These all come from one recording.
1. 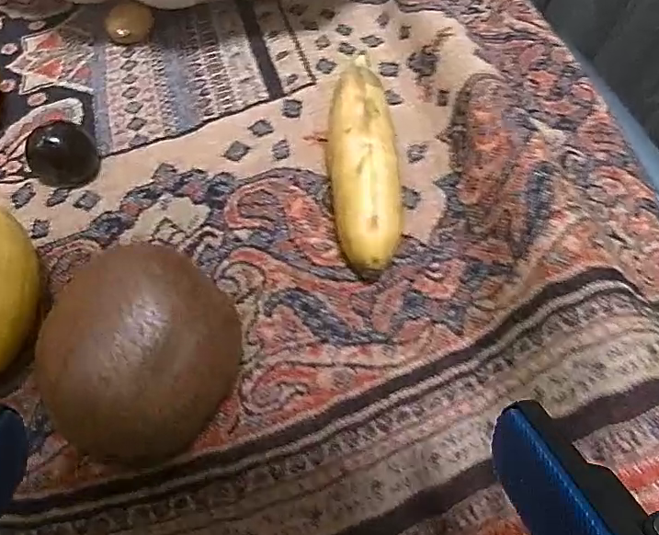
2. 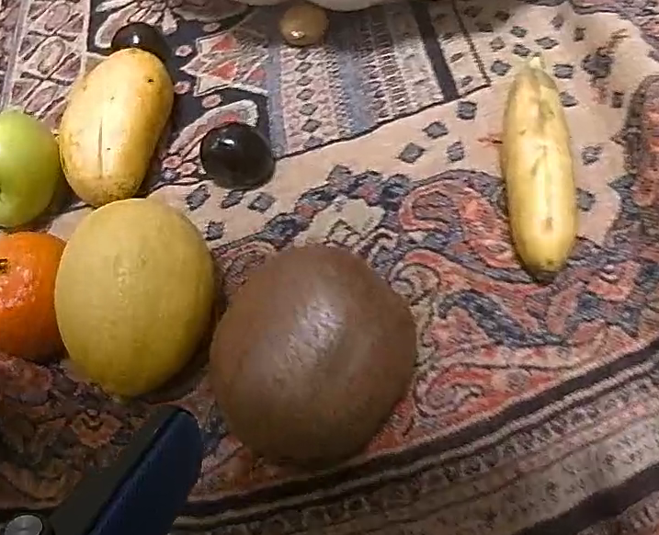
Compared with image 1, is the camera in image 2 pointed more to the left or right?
left

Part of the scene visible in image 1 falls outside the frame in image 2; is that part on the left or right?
right

